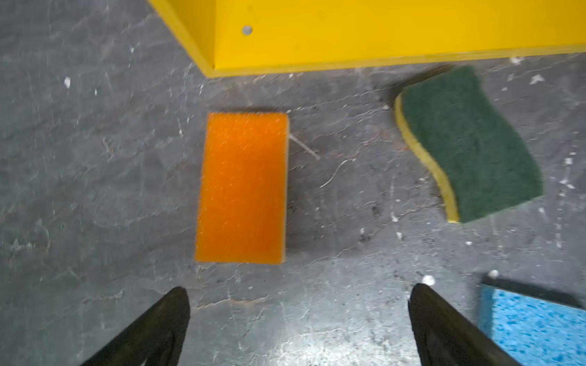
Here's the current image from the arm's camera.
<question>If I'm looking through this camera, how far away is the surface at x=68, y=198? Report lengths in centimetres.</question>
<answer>22.2 cm</answer>
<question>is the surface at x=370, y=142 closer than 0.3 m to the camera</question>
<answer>Yep</answer>
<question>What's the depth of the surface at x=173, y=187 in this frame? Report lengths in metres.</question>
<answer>0.216 m</answer>
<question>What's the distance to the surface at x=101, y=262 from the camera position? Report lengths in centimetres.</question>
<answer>21.1 cm</answer>
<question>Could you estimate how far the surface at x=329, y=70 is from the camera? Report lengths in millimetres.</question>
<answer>218 mm</answer>
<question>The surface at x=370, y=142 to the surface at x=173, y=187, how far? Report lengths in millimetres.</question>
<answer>183 mm</answer>
